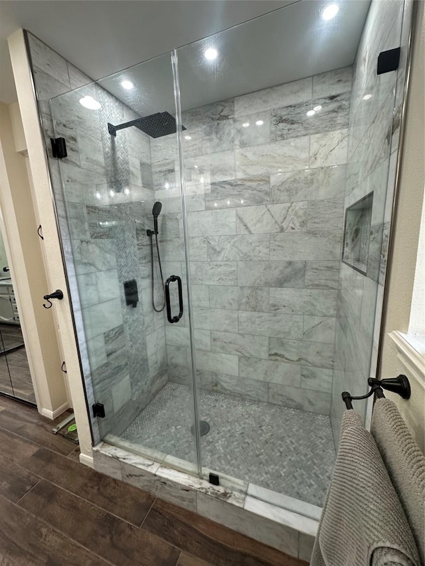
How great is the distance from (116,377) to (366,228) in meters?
1.95

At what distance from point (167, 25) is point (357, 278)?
166cm

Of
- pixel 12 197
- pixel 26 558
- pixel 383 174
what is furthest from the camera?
pixel 12 197

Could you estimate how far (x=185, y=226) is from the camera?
1.51 meters

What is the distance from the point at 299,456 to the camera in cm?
153

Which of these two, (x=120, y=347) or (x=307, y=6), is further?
(x=120, y=347)

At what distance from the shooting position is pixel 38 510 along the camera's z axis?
50.1 inches

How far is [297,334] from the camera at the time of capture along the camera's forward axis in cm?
184

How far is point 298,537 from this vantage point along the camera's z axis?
1.05 meters

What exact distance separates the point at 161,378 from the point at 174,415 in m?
0.34

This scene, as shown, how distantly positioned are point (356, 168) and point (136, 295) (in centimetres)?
176

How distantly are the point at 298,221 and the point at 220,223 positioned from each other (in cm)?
63

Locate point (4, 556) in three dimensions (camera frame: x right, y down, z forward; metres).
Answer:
(-1.02, 1.34, 1.08)

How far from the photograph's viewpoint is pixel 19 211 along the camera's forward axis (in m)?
1.69

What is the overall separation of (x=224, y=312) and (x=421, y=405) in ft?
5.11

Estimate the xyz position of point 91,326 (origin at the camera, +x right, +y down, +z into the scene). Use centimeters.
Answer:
(-83, 30, 151)

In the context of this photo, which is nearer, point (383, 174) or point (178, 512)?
point (383, 174)

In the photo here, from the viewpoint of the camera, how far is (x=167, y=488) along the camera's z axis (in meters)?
1.31

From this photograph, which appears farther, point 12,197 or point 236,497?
point 12,197

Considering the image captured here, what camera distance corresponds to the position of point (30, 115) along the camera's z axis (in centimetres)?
118

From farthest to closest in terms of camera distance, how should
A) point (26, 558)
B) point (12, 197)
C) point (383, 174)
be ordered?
1. point (12, 197)
2. point (26, 558)
3. point (383, 174)

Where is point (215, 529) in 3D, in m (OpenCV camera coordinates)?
(0.02, 1.32, 1.18)

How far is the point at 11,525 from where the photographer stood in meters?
1.21
